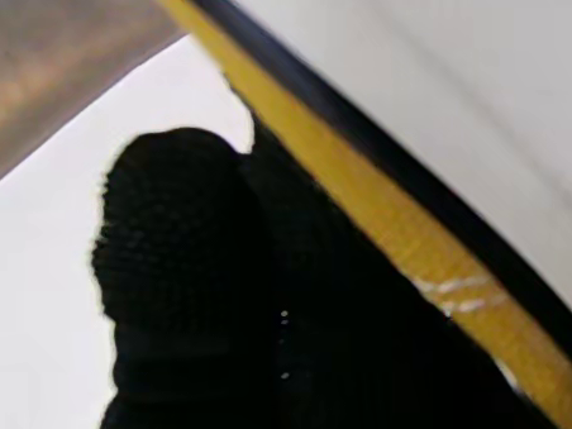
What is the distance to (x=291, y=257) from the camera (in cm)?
9.6

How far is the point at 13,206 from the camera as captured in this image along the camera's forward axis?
460mm

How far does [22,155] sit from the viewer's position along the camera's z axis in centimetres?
46.3

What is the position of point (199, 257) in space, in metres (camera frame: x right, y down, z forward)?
(-0.010, 0.005, 0.092)

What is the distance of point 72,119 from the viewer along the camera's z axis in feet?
1.555

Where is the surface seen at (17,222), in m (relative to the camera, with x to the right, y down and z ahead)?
(-0.148, 0.006, 0.460)

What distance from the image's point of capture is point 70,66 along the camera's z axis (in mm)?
475

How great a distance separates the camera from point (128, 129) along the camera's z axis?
48.5 centimetres

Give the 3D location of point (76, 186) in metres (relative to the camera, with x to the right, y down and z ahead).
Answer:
(-0.119, -0.016, 0.472)

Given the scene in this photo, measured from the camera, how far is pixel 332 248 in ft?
0.307

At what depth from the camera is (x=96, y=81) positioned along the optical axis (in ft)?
1.574

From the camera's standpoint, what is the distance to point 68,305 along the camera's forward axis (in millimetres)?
466
